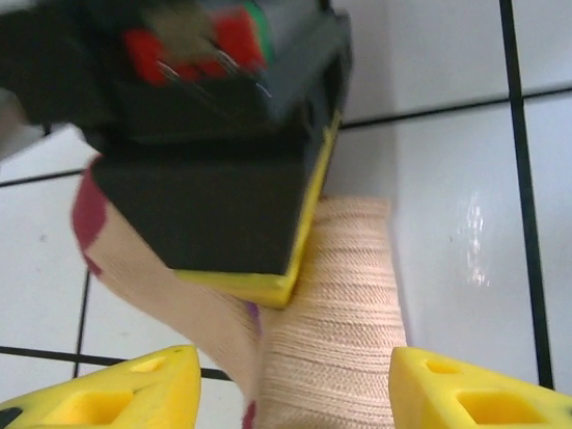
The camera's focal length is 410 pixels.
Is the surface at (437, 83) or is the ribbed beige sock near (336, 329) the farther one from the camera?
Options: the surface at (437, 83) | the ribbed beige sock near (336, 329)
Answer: the surface at (437, 83)
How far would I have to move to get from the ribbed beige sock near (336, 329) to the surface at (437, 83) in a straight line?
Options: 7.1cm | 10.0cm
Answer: 10.0cm
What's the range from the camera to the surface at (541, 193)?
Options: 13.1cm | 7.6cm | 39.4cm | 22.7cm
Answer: 13.1cm
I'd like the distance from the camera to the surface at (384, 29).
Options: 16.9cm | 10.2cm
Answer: 16.9cm
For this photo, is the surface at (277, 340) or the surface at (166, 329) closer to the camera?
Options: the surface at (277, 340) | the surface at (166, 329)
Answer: the surface at (277, 340)
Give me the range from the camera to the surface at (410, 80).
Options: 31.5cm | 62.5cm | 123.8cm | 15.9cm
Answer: 15.9cm
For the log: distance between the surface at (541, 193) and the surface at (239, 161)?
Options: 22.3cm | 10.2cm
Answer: 10.2cm
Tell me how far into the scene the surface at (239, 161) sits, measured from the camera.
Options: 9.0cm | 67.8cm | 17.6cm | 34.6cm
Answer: 9.0cm
